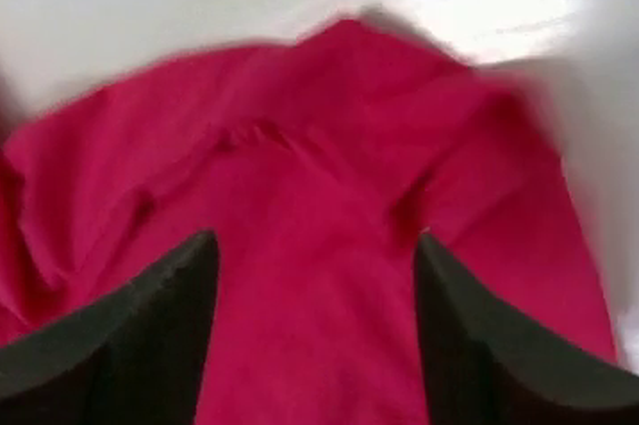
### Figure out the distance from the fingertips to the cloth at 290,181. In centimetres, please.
Distance is 10.9cm.

